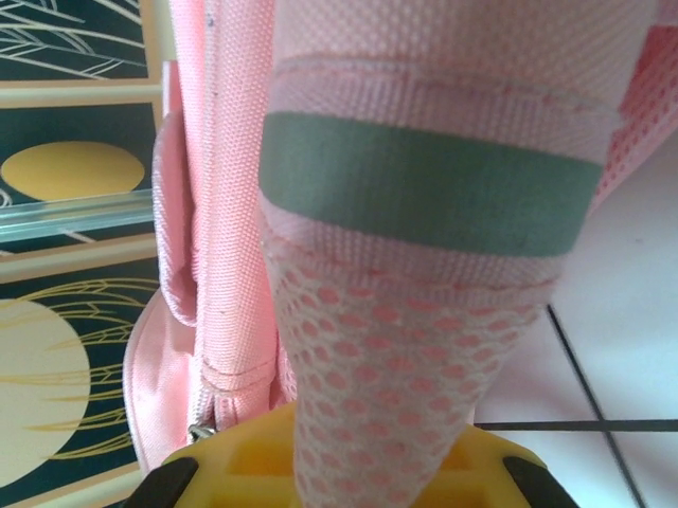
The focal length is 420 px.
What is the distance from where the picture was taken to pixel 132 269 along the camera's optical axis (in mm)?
687

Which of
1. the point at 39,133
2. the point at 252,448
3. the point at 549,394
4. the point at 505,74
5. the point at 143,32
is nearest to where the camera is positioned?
the point at 505,74

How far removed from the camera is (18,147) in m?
0.532

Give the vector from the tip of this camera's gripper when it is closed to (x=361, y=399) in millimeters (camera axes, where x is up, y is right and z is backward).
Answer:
(17, 1, 43)

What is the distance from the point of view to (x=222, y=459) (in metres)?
0.063

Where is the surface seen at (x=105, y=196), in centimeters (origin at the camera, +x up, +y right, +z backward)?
(10.2, -38.4, -68.3)

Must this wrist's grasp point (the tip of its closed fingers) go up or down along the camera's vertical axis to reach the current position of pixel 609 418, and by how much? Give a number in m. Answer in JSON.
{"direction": "down", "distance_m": 0.025}

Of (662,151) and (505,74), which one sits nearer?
(505,74)

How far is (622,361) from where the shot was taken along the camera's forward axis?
144 mm

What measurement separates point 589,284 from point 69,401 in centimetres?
68.4

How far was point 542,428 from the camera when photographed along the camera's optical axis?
0.182 m

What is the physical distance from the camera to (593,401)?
0.157m

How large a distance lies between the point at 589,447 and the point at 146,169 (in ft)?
2.195

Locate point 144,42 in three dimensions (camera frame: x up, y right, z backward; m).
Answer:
(0.231, -0.208, -0.443)

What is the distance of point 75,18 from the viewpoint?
1.310 feet

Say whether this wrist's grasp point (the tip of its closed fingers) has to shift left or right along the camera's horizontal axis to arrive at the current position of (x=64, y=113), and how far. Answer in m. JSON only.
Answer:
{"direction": "left", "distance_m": 0.336}

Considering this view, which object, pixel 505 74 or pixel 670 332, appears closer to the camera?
pixel 505 74

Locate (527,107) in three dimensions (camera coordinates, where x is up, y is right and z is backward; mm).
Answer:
(14, 18, -39)

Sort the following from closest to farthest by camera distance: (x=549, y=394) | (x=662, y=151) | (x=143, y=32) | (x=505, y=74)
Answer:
(x=505, y=74) → (x=662, y=151) → (x=549, y=394) → (x=143, y=32)

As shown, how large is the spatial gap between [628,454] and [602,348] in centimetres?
3.8

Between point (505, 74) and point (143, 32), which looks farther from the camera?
point (143, 32)

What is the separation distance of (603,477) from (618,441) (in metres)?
0.020

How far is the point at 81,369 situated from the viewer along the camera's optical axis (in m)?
0.615

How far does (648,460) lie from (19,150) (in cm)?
68.5

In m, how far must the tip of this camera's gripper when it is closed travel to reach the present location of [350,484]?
0.042

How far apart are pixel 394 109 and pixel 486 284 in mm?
21

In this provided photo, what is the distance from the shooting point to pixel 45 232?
0.654m
